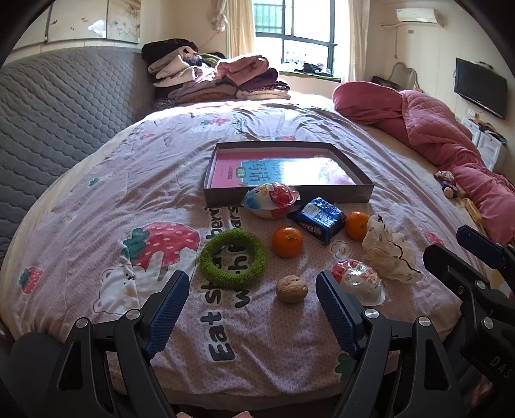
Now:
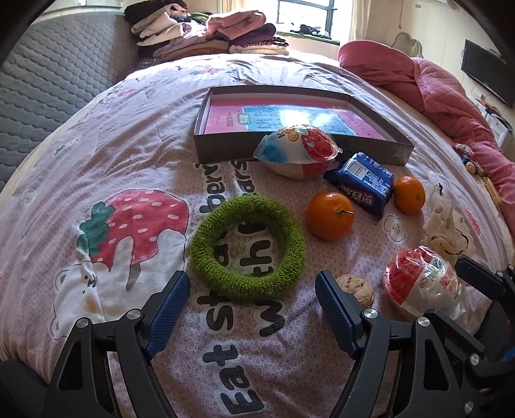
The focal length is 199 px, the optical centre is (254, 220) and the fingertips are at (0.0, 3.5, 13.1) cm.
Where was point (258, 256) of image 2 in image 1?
[239, 265]
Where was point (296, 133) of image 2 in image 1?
[266, 190]
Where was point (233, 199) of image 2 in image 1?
[225, 231]
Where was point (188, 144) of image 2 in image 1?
[200, 192]
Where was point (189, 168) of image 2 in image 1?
[200, 210]
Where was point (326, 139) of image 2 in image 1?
[286, 192]
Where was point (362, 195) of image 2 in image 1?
[313, 228]
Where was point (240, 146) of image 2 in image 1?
[235, 196]
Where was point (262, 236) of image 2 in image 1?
[242, 253]
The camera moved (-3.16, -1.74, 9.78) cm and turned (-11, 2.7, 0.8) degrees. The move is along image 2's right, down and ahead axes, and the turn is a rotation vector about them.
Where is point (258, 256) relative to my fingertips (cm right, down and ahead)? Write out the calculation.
Match in image 1: (239, 265)
Lens distortion: small
With the camera's turn undone = (239, 265) rotated by (11, -2.7, -0.8) degrees = (230, 226)
Disparity in y = 226 - 256 = -30 px
Pixels from centre = 226 - 220 = 6 px
Depth = (focal length * move down - pixels from centre * move ahead) / disparity = (199 * (-1.74) - 6 * 9.78) / (-30) = (-346.26 - 58.68) / (-30) = -404.94 / (-30) = 13.5 cm
Right of the camera = (x - centre x) * depth / focal length = (258 - 254) * 13.5 / 199 = 0.3 cm
Down from the camera = (y - centre y) * depth / focal length = (256 - 220) * 13.5 / 199 = 2.4 cm
From the fingertips = (right, down, depth) - fingertips = (0.3, 2.4, 13.5) - (0.0, 3.5, 13.1) = (0.3, -1.1, 0.4) cm
Between the fingers? maybe
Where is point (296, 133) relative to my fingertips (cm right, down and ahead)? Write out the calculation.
Match in image 1: (266, 190)
Lens distortion: too large to triangulate
Depth ~ 15.0 cm
Right of the camera ~ 3.5 cm
Down from the camera ~ -7.1 cm
From the fingertips = (right, down, depth) - fingertips = (3.5, -7.1, 15.0) - (0.0, 3.5, 13.1) = (3.5, -10.6, 1.9) cm
Between the fingers? no
